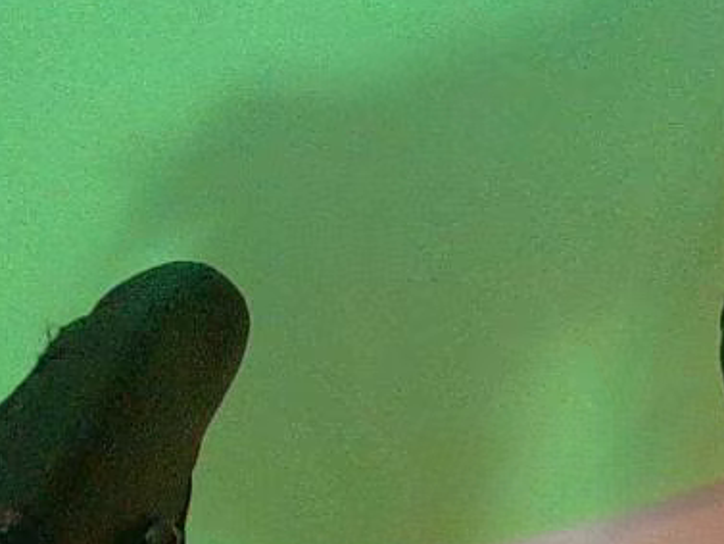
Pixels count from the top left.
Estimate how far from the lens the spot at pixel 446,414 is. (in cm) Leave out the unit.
25.0
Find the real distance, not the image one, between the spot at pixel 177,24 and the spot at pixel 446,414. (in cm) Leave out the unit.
14.4
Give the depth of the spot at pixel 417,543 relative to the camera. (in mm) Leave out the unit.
288
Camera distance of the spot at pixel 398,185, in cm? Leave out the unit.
19.9
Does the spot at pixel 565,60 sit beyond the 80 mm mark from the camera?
Yes
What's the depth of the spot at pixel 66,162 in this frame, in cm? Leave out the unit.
18.3
